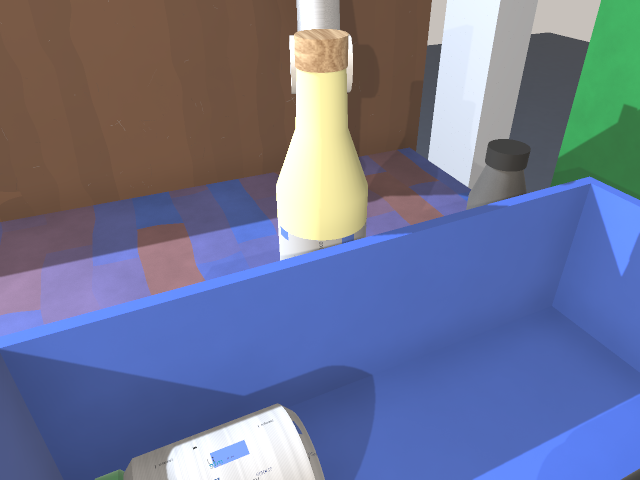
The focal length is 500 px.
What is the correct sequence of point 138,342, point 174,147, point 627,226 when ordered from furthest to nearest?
point 174,147
point 627,226
point 138,342

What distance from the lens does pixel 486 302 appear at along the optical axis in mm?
384

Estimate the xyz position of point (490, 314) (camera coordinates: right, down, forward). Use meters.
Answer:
(0.135, 0.059, 0.395)

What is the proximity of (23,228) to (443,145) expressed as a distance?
1.29 metres

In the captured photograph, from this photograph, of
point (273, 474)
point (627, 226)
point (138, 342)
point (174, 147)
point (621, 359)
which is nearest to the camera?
point (273, 474)

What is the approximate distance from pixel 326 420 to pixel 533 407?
14.2cm

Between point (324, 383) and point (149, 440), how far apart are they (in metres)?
0.12

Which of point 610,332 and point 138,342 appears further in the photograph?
point 610,332

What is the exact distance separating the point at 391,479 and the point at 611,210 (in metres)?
0.24

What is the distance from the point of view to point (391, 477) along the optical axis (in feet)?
0.98

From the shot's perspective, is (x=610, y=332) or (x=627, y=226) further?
(x=610, y=332)

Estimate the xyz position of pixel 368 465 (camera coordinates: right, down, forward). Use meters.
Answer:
(0.030, 0.138, 0.306)

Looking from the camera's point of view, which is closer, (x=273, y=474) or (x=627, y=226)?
(x=273, y=474)

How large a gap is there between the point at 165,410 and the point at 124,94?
37.8 centimetres

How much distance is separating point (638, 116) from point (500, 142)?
51.2cm

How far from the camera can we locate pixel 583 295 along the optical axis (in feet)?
1.30

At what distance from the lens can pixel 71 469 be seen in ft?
0.94

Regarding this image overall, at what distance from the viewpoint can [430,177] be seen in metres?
0.65

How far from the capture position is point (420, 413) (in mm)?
338

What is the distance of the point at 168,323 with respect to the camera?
0.867ft

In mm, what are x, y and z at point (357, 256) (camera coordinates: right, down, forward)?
(22, 10, 300)

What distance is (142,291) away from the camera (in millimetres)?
454

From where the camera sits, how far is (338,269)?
298 mm
